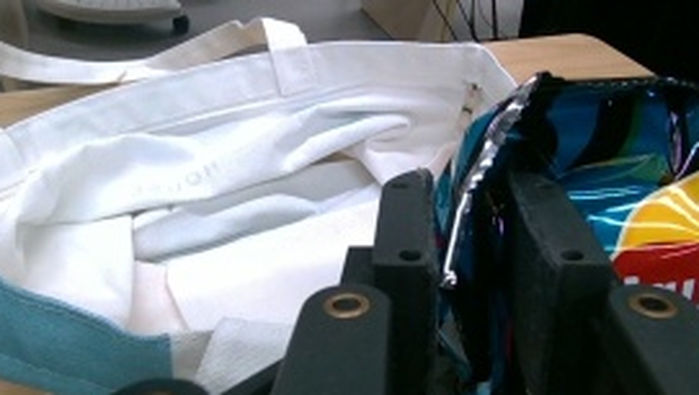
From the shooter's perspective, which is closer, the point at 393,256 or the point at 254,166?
the point at 393,256

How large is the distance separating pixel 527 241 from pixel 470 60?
0.875ft

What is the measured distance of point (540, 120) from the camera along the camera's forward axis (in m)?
0.11

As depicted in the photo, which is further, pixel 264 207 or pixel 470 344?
pixel 264 207

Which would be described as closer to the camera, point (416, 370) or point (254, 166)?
point (416, 370)

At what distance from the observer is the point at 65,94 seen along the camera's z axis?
18.17 inches

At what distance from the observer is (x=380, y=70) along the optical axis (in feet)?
1.15

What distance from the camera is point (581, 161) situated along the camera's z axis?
0.370 ft

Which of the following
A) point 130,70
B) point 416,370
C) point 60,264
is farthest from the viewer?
point 130,70

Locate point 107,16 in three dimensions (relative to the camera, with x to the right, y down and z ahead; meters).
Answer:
(-0.702, -0.530, 1.708)

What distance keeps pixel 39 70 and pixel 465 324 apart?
431 millimetres

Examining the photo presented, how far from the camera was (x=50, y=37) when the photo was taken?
1.76 meters

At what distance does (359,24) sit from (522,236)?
6.742 feet

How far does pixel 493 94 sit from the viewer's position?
0.33 meters

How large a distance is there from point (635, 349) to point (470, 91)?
0.30 meters

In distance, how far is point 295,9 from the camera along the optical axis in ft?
6.87

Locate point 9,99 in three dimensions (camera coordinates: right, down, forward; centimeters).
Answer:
(-25.6, -7.5, 45.1)

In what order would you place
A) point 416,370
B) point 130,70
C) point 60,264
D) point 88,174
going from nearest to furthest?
point 416,370, point 60,264, point 88,174, point 130,70

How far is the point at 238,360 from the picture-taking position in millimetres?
164

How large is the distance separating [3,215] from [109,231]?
0.172 feet

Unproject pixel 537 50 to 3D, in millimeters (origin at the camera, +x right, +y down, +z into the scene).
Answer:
(214, -167, 611)

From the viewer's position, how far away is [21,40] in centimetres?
161.6

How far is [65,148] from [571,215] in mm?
297
